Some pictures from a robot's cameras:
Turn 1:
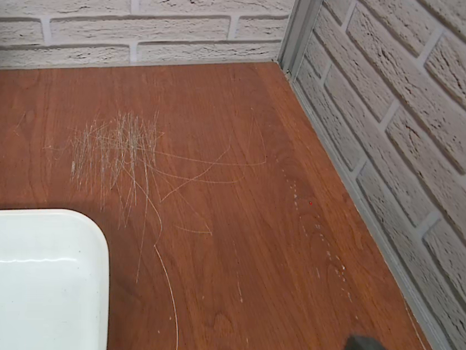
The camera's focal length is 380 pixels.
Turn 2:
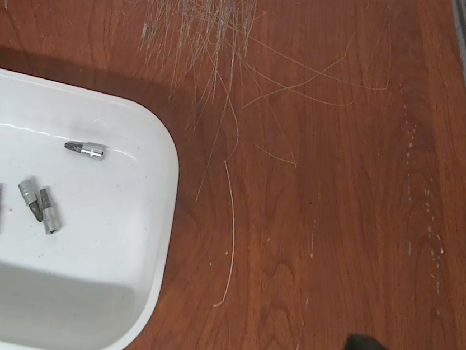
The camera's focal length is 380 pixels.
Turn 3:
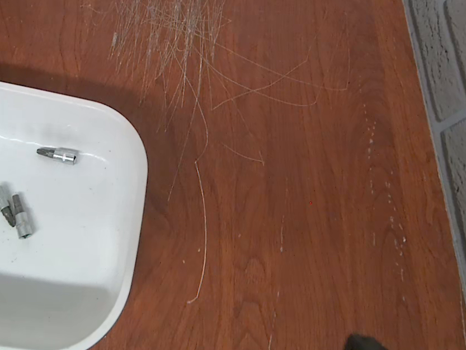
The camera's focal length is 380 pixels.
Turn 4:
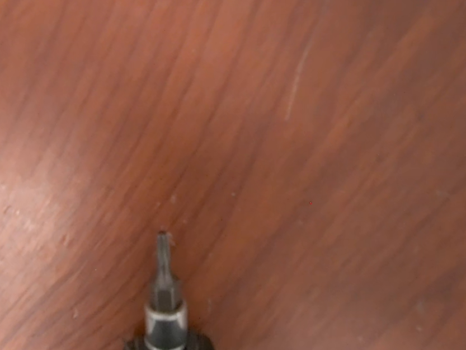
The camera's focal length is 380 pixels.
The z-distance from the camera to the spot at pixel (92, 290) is 88 millimetres.
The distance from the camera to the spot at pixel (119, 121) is 77 millimetres.
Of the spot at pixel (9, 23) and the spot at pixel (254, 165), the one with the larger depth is the spot at pixel (254, 165).
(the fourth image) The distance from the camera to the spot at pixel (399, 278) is 105 millimetres.
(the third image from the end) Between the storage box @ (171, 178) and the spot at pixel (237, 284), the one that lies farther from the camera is the spot at pixel (237, 284).
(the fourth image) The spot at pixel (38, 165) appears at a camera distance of 76 millimetres.
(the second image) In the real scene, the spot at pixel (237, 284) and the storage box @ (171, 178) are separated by 110 millimetres, point to point.
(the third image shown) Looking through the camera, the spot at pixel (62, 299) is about 277 millimetres away.
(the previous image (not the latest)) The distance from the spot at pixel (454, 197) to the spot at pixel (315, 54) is 220 millimetres.
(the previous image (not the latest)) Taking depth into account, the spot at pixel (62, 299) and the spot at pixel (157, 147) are 143 millimetres apart.
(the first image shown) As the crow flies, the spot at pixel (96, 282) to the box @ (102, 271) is 53 millimetres.
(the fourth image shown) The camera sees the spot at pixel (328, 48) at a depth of 82 millimetres.
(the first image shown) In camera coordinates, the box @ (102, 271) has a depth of 315 millimetres.
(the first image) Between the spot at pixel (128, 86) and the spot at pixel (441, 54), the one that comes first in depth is the spot at pixel (441, 54).
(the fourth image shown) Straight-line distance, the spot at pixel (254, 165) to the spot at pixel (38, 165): 48 millimetres.
